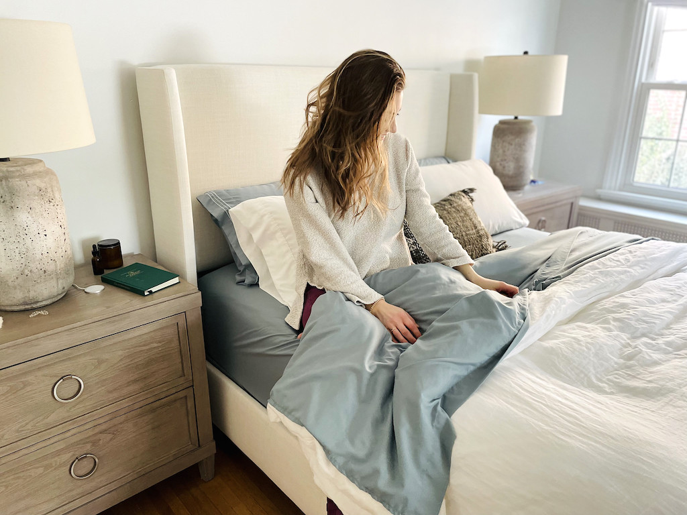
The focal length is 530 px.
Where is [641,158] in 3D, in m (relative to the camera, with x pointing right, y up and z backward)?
(1.85, 0.62, -3.31)

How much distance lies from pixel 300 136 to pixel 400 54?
0.80m

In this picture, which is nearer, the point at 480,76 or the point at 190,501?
the point at 190,501

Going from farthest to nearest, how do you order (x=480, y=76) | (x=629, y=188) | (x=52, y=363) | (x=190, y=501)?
(x=629, y=188)
(x=480, y=76)
(x=190, y=501)
(x=52, y=363)

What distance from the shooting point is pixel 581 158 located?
3.49 meters

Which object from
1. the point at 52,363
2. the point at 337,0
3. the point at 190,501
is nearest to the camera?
the point at 52,363

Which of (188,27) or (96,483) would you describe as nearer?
(96,483)

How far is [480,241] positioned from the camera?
2.00m

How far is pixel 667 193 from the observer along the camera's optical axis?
127 inches

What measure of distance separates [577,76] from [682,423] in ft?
9.62

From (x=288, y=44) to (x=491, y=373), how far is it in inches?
58.2

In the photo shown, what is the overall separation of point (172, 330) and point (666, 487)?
1.18 meters

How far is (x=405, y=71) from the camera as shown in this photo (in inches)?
96.7

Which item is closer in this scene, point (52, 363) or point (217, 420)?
point (52, 363)

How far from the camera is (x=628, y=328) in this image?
1297 millimetres

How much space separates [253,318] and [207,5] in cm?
106

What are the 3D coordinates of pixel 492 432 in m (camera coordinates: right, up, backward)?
(0.28, -0.33, -1.01)

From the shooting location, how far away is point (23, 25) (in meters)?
1.08

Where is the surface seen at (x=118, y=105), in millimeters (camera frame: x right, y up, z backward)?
(-699, 472, -1651)

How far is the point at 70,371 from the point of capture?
129cm

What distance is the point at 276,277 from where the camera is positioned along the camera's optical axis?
163 cm

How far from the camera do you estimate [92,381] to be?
1334 mm

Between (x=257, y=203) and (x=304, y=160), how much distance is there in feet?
1.13
